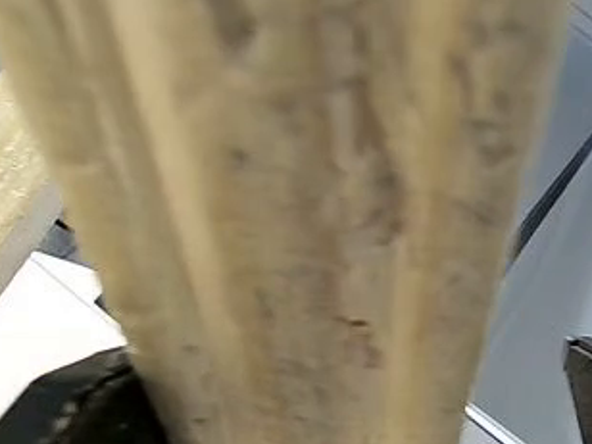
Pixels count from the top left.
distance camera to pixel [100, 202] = 67 mm
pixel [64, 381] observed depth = 73 mm
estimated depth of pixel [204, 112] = 57 mm
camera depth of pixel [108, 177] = 65 mm
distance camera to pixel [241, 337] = 71 mm
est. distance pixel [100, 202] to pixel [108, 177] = 3 mm
